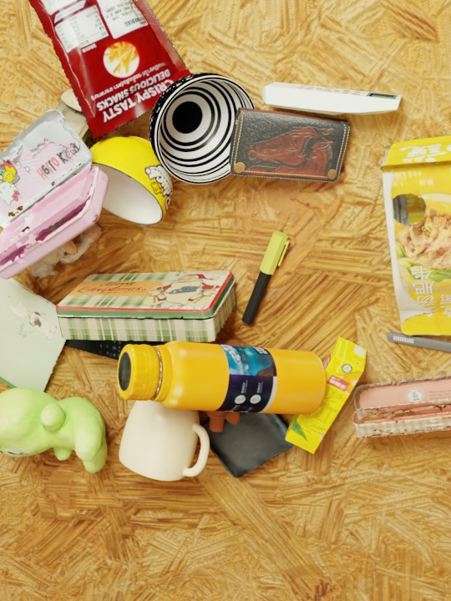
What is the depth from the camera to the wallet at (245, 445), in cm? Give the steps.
Opposite edges: (217, 458), (283, 420)
Real size parallel to the image plane: about 10.0 cm
Size in the image = sqrt((283 - 217)^2 + (458 - 420)^2) = 76 px
Focal length: about 770 px
Distance from the camera = focal length * real size / size in the image = 770 * 10.0 / 76 = 101.3 cm
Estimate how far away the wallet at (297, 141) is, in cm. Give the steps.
Opposite edges: (232, 141), (345, 151)
Real size parallel to the image plane: about 12.5 cm
Size in the image = sqrt((345 - 232)^2 + (151 - 141)^2) = 113 px
Distance from the camera = focal length * real size / size in the image = 770 * 12.5 / 113 = 85.2 cm
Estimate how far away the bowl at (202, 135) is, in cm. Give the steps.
Opposite edges: (202, 73), (202, 184)
Real size parallel to the image plane: about 12.5 cm
Size in the image = 184 - 73 = 111 px
Distance from the camera = focal length * real size / size in the image = 770 * 12.5 / 111 = 86.7 cm
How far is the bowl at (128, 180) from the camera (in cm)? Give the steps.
Opposite edges: (133, 135), (133, 222)
Real size parallel to the image plane: about 10.2 cm
Size in the image = 222 - 135 = 87 px
Distance from the camera = focal length * real size / size in the image = 770 * 10.2 / 87 = 90.3 cm
